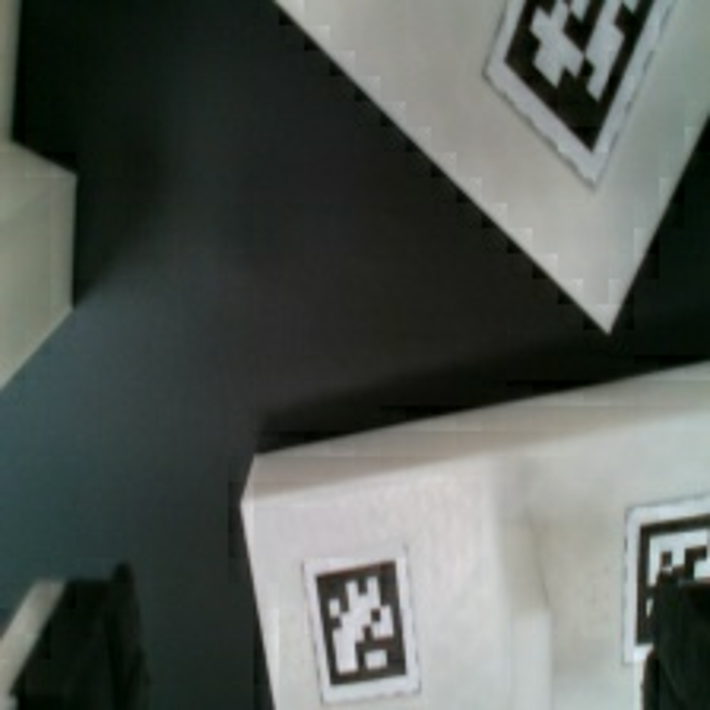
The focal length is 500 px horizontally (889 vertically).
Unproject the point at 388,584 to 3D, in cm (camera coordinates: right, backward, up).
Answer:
(0.7, -12.2, -3.2)

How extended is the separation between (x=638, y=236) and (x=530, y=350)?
0.092ft

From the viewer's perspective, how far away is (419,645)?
0.125m

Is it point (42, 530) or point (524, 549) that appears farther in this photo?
point (42, 530)

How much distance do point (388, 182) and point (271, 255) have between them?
29mm

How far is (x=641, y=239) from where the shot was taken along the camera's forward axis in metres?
0.098

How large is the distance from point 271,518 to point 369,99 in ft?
0.195

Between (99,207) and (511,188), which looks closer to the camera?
(511,188)

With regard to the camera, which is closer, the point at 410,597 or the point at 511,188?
the point at 511,188

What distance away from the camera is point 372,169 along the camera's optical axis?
0.369 ft

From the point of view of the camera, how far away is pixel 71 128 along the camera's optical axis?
0.115 metres

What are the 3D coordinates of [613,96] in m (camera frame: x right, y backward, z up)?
(0.047, -0.093, 0.026)

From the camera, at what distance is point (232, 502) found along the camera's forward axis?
13.5 cm

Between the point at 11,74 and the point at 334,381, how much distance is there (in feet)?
0.268

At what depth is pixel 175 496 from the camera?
136mm

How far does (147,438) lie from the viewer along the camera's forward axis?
132 mm

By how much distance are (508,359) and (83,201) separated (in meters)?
0.103

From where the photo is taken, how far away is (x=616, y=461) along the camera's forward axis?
0.363ft

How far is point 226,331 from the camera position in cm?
12.4

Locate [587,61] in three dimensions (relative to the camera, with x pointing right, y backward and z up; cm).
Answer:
(4.2, -9.2, 3.0)

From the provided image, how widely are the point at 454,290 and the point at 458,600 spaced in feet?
0.139
